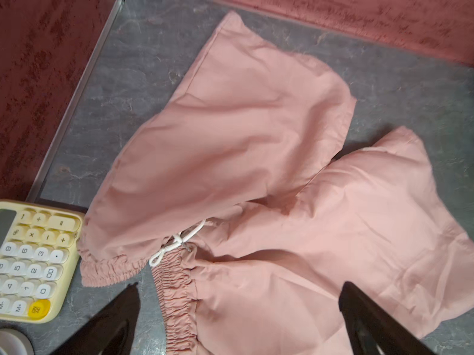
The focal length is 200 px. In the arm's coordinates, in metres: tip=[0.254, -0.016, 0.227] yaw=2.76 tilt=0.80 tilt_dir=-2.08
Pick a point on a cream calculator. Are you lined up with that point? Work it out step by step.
Cream calculator: at (14, 267)
Where the gripper would land if lowered straight down: (220, 268)
Offset right in the picture ≈ -0.250 m
Offset up in the picture ≈ 0.004 m
Picture right, in the arm's axes = (cos(yaw), sin(yaw)) = (cos(2.76), sin(2.76)) = (-0.928, 0.372)
Picture up, in the arm's axes = (-sin(yaw), cos(yaw)) = (-0.372, -0.928)
Move = offset right × picture right + offset up × picture up = -0.250 × (-0.928, 0.372) + 0.004 × (-0.372, -0.928) = (0.231, -0.097) m
Target = tip + move = (0.254, -0.016) + (0.231, -0.097) = (0.485, -0.113) m
Length of the move = √(0.231² + (-0.097)²) = 0.251 m
Lined up (within 0.02 m)? 0.251 ≥ 0.02, so no
